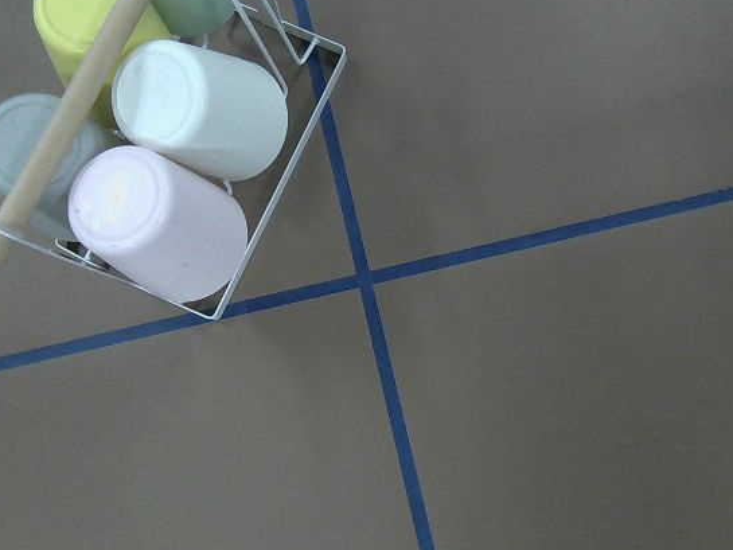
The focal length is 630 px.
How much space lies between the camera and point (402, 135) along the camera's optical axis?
467 mm

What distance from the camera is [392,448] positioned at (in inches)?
17.14

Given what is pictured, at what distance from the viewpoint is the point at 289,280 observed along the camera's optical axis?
0.45 meters

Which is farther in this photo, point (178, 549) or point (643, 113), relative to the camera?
point (643, 113)

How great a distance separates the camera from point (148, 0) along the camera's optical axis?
31.1 centimetres

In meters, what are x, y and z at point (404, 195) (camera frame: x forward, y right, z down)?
(0.460, 0.028, -0.058)

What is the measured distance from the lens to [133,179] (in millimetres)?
297

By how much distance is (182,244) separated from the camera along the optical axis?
1.027ft

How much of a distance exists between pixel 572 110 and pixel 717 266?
0.496 feet

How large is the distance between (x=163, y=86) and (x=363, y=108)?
0.19m

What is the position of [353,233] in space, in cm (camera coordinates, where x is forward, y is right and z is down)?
(45.8, -1.0, -3.1)

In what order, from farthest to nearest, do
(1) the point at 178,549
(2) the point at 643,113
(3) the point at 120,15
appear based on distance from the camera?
(2) the point at 643,113
(1) the point at 178,549
(3) the point at 120,15

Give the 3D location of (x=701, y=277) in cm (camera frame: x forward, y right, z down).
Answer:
(44.6, 23.6, 0.2)

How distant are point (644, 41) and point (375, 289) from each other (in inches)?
10.89

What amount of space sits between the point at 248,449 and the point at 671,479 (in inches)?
11.37

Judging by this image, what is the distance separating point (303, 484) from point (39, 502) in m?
0.19

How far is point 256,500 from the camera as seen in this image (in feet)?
1.42

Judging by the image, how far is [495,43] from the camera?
0.47 m

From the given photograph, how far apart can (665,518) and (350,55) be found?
39.6cm

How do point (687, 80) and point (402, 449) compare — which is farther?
point (687, 80)

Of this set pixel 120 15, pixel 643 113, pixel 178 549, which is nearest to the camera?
pixel 120 15

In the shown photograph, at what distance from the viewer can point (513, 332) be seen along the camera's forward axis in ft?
1.46

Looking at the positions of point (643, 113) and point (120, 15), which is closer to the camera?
point (120, 15)
